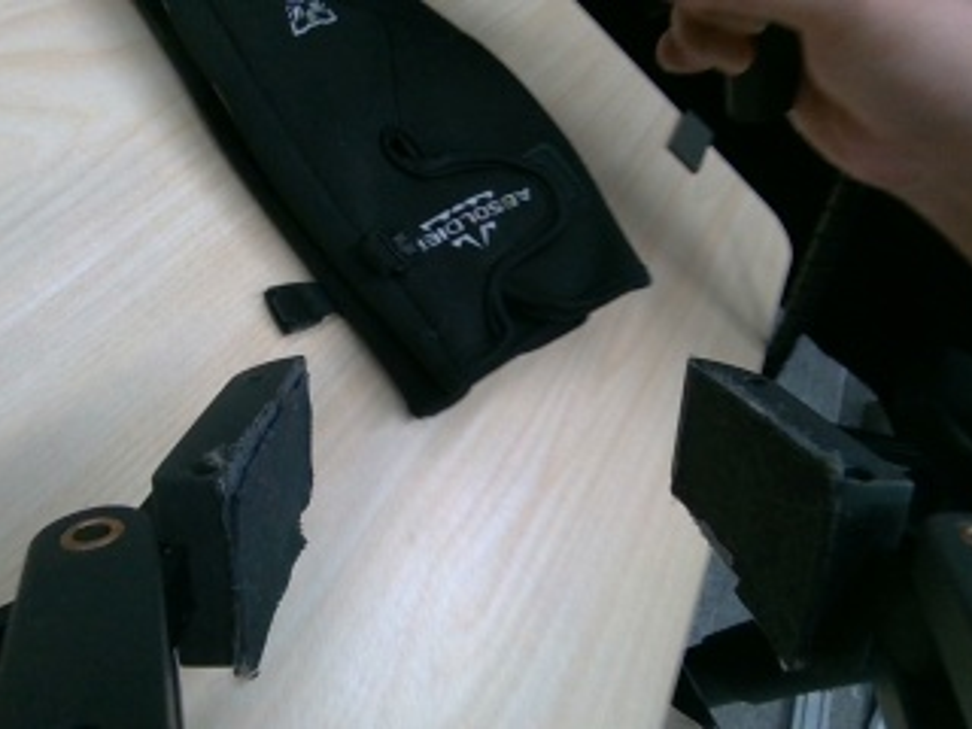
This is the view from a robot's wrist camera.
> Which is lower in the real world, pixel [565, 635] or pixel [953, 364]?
Pixel [565, 635]
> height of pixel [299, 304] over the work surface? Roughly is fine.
Approximately 0cm
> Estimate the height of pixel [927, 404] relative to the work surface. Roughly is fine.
Approximately 4cm
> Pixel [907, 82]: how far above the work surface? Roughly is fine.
Approximately 11cm
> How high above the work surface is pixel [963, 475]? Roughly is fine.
Approximately 3cm
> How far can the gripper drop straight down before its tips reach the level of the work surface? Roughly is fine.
Approximately 7cm
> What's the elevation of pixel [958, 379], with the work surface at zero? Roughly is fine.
Approximately 4cm
